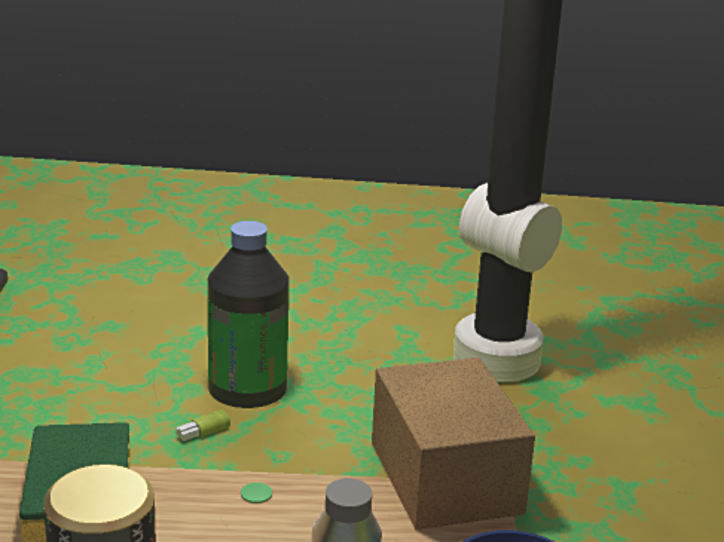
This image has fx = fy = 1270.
> Would you say pixel x=538, y=276 or pixel x=391, y=507 is farther from the camera?
Pixel x=538, y=276
> Now find how far the plug at x=204, y=425 is from the box at x=451, y=443. No need to be exact.
Approximately 226 mm
> Depth estimate for the bottle at x=247, y=322, please. No need to be exact.
Approximately 1053 mm
> Guess how far the plug at x=204, y=425 is from the lens. No need to be exact.
Approximately 1042 mm
> In the actual world, the bottle at x=247, y=322 is how far from pixel x=503, y=140? No need to be exact.
Approximately 262 mm
> At what distance from the camera does pixel x=250, y=302 appear? No need to be exact.
Approximately 1045 mm
